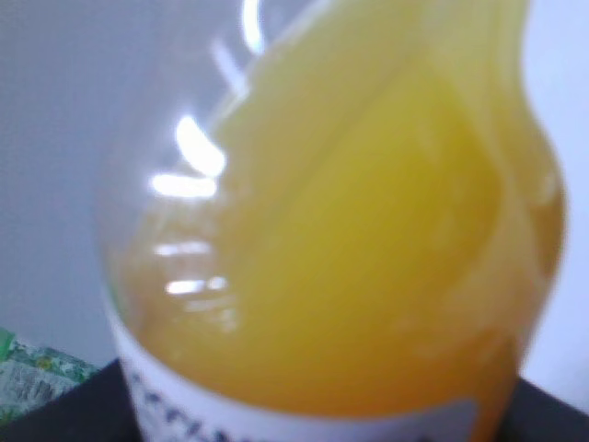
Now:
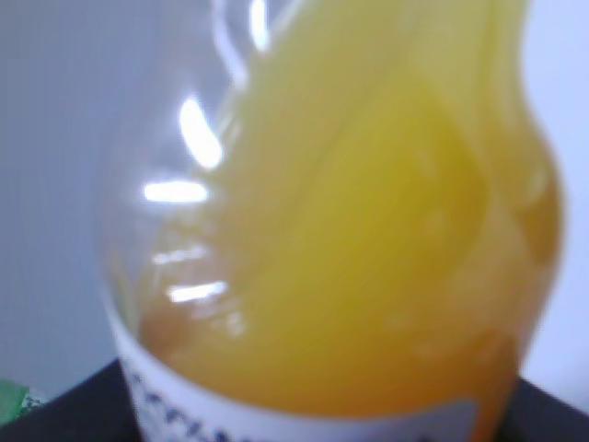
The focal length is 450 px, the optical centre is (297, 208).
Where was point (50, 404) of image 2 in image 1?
on the gripper
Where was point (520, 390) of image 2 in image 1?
on the gripper
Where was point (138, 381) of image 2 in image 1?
on the gripper
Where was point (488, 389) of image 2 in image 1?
on the gripper
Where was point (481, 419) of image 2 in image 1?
on the gripper
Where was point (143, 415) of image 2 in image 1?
on the gripper
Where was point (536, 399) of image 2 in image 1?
on the gripper
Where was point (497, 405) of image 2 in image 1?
on the gripper
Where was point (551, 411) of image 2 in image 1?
on the gripper
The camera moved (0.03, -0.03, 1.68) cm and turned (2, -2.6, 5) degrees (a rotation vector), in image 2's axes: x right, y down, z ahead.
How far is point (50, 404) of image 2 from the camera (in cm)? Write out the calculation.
Same point in image 1: it moves with the camera, so can't triangulate
Estimated depth ≈ 7.1 cm
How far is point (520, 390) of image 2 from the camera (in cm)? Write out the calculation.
Same point in image 1: it moves with the camera, so can't triangulate
Estimated depth ≈ 7.5 cm
